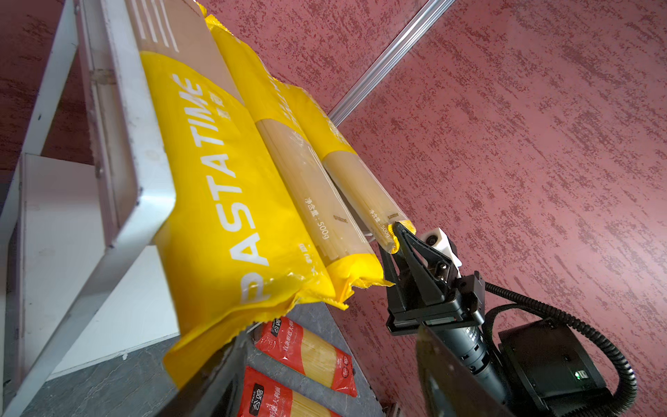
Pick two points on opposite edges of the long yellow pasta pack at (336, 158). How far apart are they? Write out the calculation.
True size ≈ 20.0 cm
Edge pixels: (280, 87), (391, 228)
Size in the image = √((391 − 280)² + (228 − 87)²) = 179 px
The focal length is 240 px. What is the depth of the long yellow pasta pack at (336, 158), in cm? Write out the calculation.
Depth = focal length × true size / size in the image = 240 × 20.0 / 179 = 26.8 cm
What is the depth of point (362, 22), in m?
0.502
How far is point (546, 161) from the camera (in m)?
0.506
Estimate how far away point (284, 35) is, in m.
0.425
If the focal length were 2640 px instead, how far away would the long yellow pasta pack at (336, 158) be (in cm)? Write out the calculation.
Depth = focal length × true size / size in the image = 2640 × 20.0 / 179 = 295.0 cm
